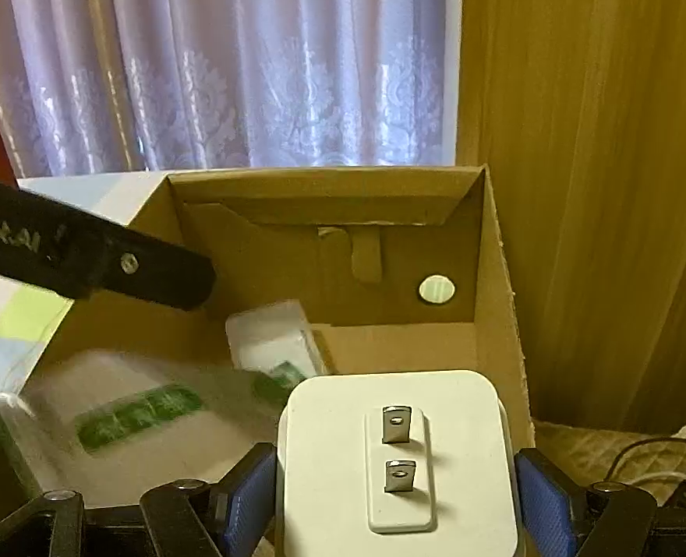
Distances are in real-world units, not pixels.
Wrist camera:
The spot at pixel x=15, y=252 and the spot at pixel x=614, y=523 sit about 127 millimetres from each other.
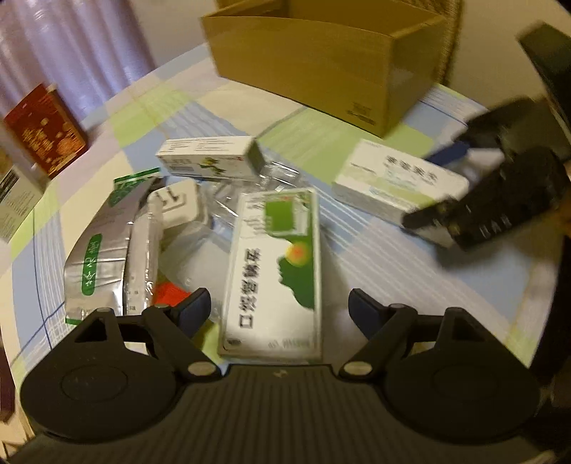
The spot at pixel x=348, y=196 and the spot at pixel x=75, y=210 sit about 368 millimetres from each other.
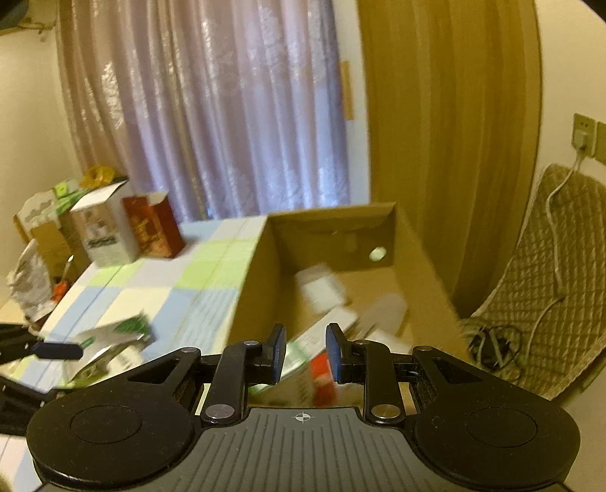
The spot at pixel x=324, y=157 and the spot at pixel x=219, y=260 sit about 1058 millimetres from each other.
